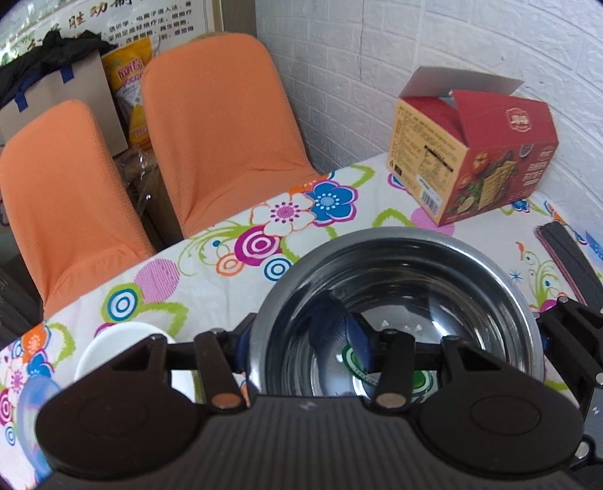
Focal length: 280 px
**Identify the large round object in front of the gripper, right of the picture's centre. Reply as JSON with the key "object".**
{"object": "metal bowl"}

**Which is farther from the spot the photo was taken from, pixel [355, 45] or the wall seen at [402, 47]?**
Looks like pixel [355, 45].

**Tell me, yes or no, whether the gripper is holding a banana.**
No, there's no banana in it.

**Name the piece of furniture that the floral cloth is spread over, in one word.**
Table

